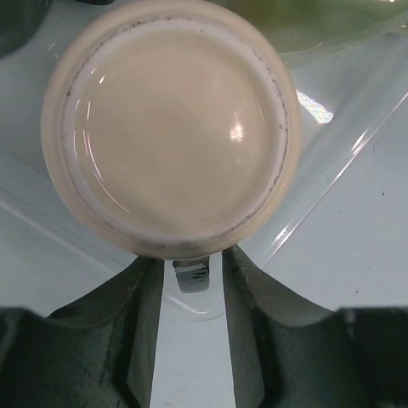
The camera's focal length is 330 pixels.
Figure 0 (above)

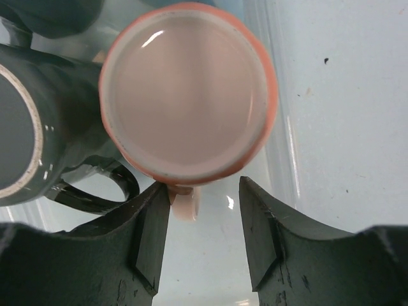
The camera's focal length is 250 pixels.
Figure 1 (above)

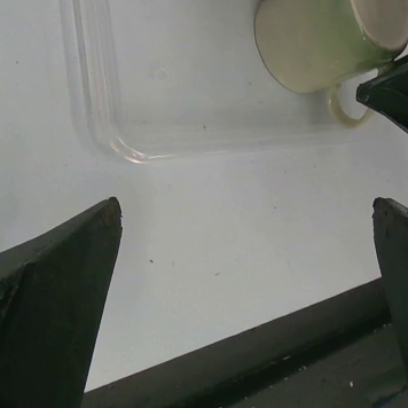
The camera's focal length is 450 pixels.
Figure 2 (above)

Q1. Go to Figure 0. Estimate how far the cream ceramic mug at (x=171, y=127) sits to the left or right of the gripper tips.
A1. 0.007 m left.

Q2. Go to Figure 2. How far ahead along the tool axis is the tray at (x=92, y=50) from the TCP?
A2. Roughly 0.139 m.

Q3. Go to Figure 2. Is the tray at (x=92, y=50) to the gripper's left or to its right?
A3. Left.

